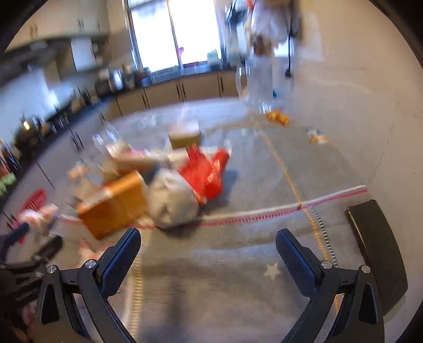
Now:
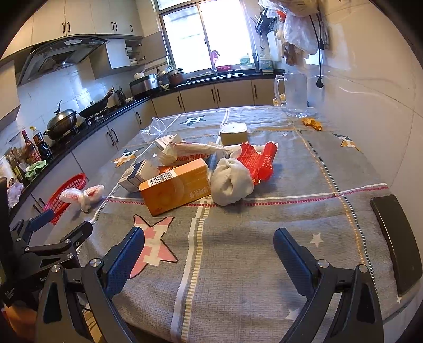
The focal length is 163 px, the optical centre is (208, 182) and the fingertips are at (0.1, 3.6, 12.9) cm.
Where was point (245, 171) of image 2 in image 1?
[185, 191]
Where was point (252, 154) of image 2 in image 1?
[200, 163]
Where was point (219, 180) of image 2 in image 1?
[154, 202]
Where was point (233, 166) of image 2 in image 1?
[169, 187]
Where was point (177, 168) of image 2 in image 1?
[113, 187]
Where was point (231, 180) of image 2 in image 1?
[167, 204]
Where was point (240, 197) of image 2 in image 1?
[181, 221]
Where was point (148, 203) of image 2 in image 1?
[89, 226]
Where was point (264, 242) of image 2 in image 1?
[206, 275]
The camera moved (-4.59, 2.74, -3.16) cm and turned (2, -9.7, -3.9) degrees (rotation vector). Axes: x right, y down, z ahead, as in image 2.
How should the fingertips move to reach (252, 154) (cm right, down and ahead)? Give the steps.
Match in image 1: (200, 163)
Lens distortion: too large to triangulate
Estimated depth ≈ 27.0 cm
Right of the camera ≈ 7.5 cm
Down from the camera ≈ -4.8 cm
From the fingertips = (right, down, depth) − fingertips = (7.5, -4.8, 27.0) − (0.1, 3.6, 12.9) = (7.4, -8.4, 14.1) cm
Between the fingers? no
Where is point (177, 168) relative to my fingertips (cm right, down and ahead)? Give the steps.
Match in image 1: (113, 187)
Lens distortion: too large to triangulate
Estimated depth ≈ 23.7 cm
Right of the camera = (x − centre x) × depth / focal length = (177 − 208) × 23.7 / 163 = -4.5 cm
Down from the camera = (y − centre y) × depth / focal length = (168 − 182) × 23.7 / 163 = -2.0 cm
From the fingertips = (right, down, depth) − fingertips = (-4.5, -2.0, 23.7) − (0.1, 3.6, 12.9) = (-4.6, -5.6, 10.8) cm
Between the fingers? no
